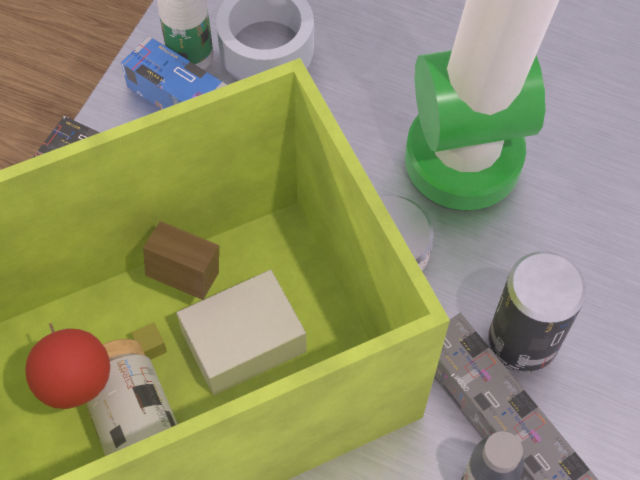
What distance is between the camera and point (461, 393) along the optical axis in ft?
3.18

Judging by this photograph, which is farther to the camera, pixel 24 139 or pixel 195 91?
pixel 24 139

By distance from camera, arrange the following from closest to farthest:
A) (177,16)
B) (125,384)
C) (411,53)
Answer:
(125,384) → (177,16) → (411,53)

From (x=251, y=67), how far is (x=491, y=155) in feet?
0.87

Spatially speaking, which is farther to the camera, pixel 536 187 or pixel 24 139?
pixel 24 139

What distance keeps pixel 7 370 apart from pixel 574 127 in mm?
614

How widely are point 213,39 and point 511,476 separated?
577 millimetres

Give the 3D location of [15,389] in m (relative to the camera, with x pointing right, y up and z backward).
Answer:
(-0.277, -0.136, -0.999)

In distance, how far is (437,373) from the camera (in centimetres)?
99.9

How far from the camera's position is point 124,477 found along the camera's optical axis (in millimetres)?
769

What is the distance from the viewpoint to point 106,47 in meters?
2.32

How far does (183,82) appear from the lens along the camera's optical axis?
1108 mm

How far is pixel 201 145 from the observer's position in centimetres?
93.0

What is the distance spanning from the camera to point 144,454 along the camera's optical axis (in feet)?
2.46

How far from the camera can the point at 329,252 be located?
1.04 m

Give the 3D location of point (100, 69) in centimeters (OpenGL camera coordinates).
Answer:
(-45.9, 35.7, -229.5)

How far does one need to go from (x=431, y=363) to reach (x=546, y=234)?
273 millimetres
